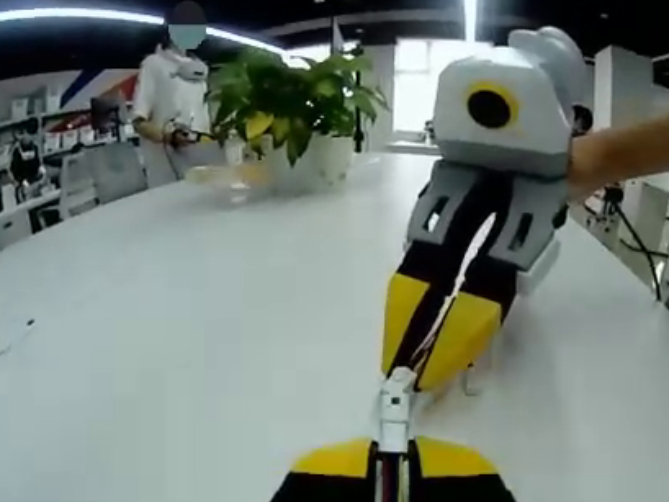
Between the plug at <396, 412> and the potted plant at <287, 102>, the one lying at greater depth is the potted plant.
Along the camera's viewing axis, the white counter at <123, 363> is 19 cm out.
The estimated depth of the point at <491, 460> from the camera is 12 cm.
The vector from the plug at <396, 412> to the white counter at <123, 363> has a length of 19 cm.
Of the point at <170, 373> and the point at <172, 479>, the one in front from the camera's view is the point at <172, 479>.
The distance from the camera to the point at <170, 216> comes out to 61 cm.
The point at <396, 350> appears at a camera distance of 15 cm.
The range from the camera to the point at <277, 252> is 38 cm.
